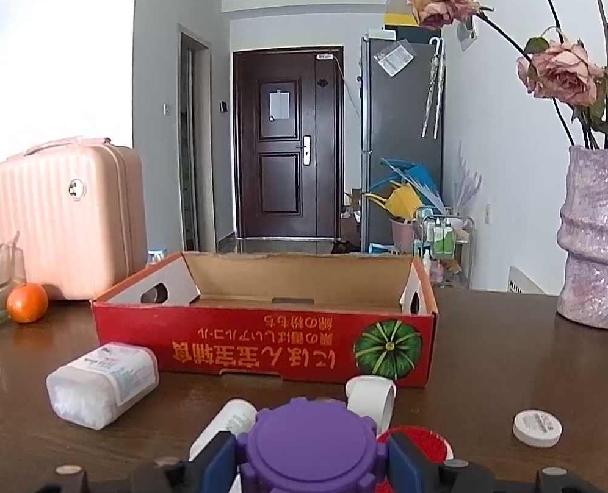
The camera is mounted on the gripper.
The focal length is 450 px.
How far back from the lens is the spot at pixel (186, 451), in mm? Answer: Around 293 mm.
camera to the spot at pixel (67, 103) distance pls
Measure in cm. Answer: Around 269.6 cm.
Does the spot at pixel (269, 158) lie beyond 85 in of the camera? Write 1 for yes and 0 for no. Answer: 1
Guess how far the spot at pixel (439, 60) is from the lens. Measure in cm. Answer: Around 281.4 cm.
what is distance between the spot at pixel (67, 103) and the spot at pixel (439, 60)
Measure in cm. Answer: Around 248.6 cm.
